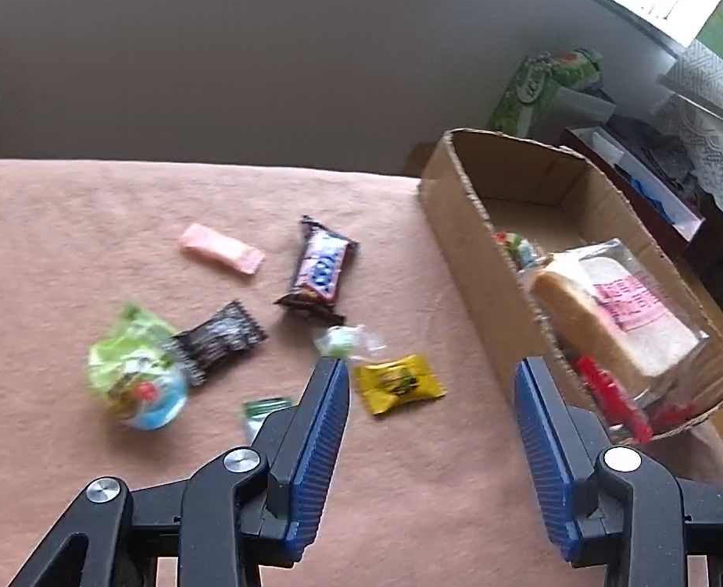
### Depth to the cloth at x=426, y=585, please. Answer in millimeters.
Roughly 191 millimeters.

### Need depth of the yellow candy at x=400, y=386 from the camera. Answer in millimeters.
Roughly 252 millimeters.

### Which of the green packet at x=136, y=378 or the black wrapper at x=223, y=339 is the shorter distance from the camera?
The green packet.

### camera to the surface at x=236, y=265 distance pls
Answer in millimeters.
Roughly 272 millimeters.

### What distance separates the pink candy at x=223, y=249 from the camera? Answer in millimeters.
Roughly 276 millimeters.

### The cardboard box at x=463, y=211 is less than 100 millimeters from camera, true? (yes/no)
No.

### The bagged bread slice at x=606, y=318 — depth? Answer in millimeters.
Roughly 264 millimeters.

